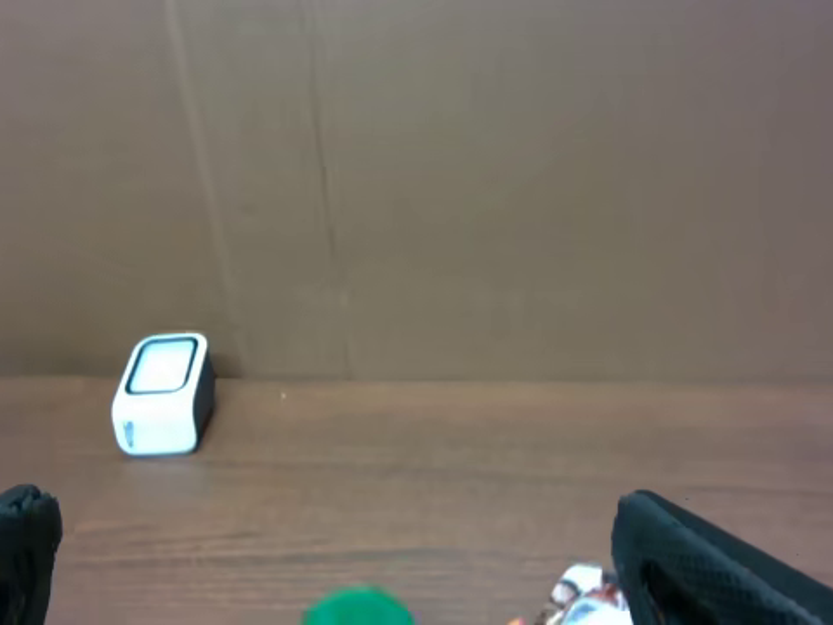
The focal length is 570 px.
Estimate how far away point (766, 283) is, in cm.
56.1
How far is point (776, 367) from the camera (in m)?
0.592
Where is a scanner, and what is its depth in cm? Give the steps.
Pixel: (163, 394)
Edge pixels: (117, 394), (214, 394)
Size in the image = 214 - 117 = 97 px
Actual size ≈ 10.5 cm
Depth = focal length · actual size / size in the image = 570 · 10.5 / 97 = 61.7 cm
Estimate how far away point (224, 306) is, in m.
0.714
